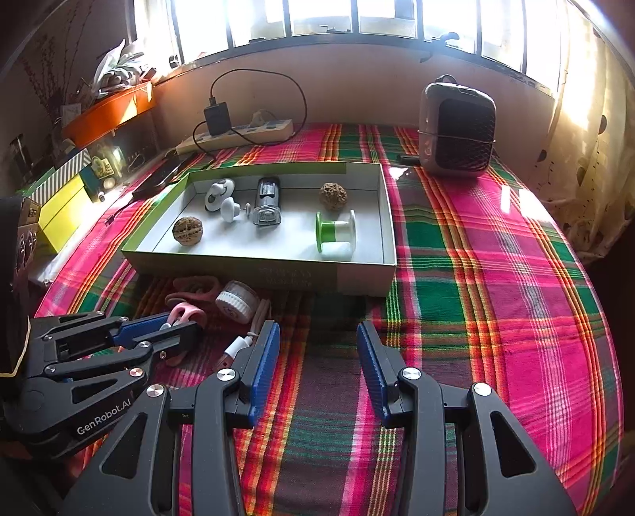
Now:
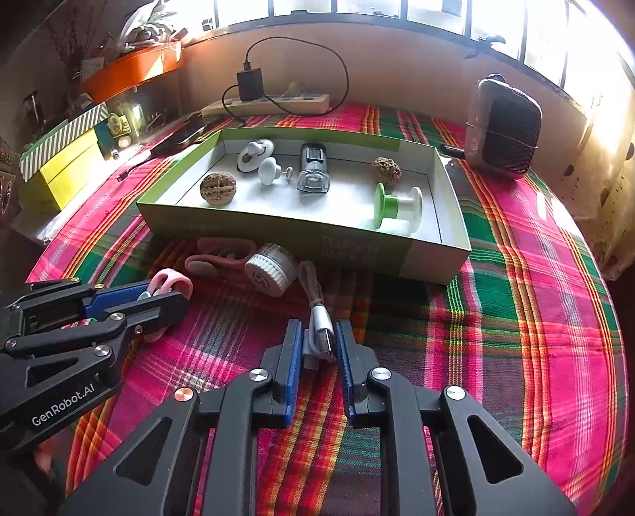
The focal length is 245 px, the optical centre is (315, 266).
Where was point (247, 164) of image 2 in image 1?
[212, 204]
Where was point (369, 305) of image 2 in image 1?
[310, 321]
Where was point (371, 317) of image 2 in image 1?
[312, 332]
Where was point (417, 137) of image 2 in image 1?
[375, 151]
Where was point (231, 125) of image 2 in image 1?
[203, 162]
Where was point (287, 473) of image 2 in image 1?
[247, 462]
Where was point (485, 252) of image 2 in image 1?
[430, 259]
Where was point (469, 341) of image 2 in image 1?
[407, 347]
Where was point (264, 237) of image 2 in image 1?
[226, 273]
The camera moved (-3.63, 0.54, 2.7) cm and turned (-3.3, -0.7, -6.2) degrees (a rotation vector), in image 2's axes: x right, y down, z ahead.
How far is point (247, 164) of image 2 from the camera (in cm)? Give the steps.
In image 1: (212, 204)
Lens distortion: too large to triangulate
Depth by eye ~ 22.2 cm
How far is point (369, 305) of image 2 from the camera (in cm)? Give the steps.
In image 1: (310, 321)
Lens distortion: small
Corrected for the turn = (310, 321) rotated by (3.3, 0.7, 6.2) degrees = (308, 306)
Parallax in x = 308 - 369 = -61 px
Pixels from centre = 308 - 315 = -7 px
Depth = (focal length * move right - pixels from centre * move ahead) / parallax = (245 * (-3.63) - (-7) * 2.7) / (-61) = (-889.35 - (-18.9)) / (-61) = -870.45 / (-61) = 14.3 cm
